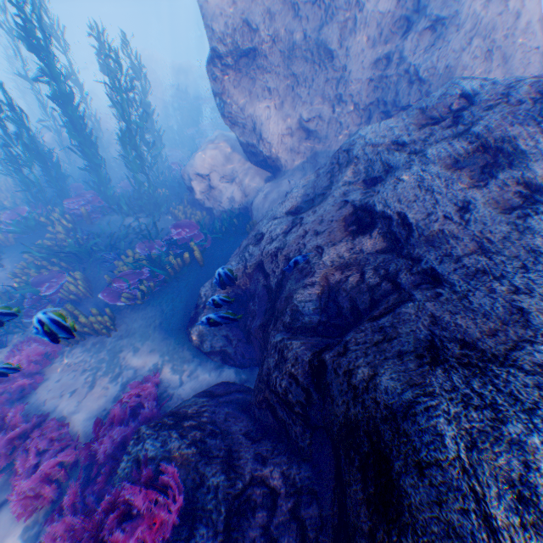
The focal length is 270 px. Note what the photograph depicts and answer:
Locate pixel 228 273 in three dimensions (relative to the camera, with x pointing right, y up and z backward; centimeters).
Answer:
(-89, -4, -565)

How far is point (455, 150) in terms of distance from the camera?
4.24m

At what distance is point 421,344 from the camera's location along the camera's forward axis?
8.36ft

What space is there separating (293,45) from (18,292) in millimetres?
10579

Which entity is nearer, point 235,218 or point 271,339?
point 271,339

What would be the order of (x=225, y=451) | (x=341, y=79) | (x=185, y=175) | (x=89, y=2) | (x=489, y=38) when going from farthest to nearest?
(x=89, y=2)
(x=185, y=175)
(x=341, y=79)
(x=489, y=38)
(x=225, y=451)

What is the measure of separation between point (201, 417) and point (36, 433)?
3271 millimetres

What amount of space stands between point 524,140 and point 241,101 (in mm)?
7700

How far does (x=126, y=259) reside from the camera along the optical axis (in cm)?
815

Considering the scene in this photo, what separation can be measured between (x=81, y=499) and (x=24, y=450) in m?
1.65

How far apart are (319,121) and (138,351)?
8.44m

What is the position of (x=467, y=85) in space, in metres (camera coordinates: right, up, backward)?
(3.72, 3.53, -5.14)

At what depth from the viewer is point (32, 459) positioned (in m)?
4.61

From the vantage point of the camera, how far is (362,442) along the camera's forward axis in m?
2.45

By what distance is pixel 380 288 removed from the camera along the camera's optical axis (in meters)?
3.79

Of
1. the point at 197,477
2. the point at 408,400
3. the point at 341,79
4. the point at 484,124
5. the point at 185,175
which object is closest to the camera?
the point at 408,400

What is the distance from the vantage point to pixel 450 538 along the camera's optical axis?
1646 mm

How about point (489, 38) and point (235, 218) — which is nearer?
point (489, 38)

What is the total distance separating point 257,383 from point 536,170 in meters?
4.87

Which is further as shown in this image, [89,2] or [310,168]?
[89,2]

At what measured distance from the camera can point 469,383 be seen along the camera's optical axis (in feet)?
6.60

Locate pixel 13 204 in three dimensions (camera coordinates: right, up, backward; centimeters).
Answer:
(-1143, 295, -1201)

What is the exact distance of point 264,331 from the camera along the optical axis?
4797 millimetres
